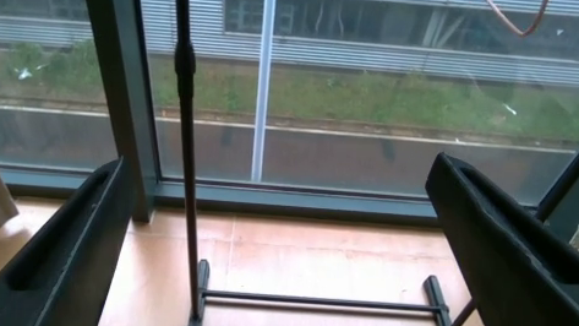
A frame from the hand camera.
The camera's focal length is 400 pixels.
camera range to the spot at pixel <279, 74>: 4.1 feet
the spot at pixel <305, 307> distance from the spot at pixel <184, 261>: 1.4 feet
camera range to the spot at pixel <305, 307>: 4.1 feet
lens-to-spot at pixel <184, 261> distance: 4.3 feet
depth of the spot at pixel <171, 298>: 4.0 feet
